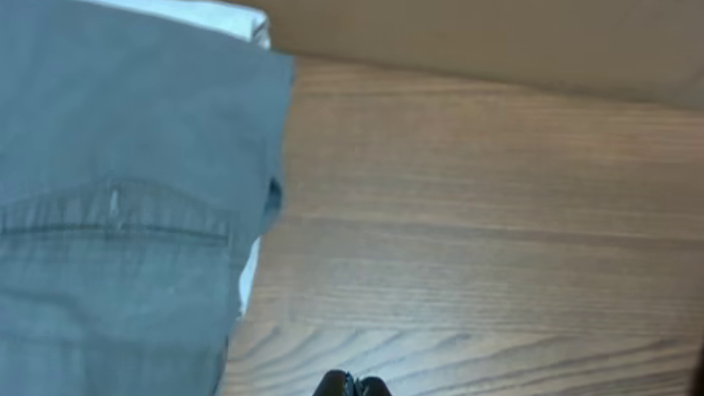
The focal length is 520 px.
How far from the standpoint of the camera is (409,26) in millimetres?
454

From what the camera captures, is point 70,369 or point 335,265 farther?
point 335,265

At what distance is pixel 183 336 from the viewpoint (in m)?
0.284

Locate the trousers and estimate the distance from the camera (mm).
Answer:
(56, 200), 289 mm

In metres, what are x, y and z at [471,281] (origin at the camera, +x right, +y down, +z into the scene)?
(0.098, 0.068, 0.418)

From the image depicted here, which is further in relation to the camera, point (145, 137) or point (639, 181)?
point (639, 181)

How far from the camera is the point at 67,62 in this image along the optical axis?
1.023ft

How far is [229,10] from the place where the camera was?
395 mm

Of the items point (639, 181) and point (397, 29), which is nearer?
point (397, 29)

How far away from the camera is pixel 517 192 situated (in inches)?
18.35

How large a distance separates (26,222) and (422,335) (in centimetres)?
27.2

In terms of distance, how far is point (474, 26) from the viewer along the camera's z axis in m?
0.456

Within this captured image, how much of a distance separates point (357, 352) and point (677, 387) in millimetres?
269

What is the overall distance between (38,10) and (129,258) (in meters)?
0.169

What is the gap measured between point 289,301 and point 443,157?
192 millimetres

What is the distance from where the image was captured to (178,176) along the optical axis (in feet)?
0.975

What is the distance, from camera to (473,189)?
0.459 metres

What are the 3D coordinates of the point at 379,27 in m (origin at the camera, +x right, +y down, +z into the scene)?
(0.024, -0.149, 0.455)
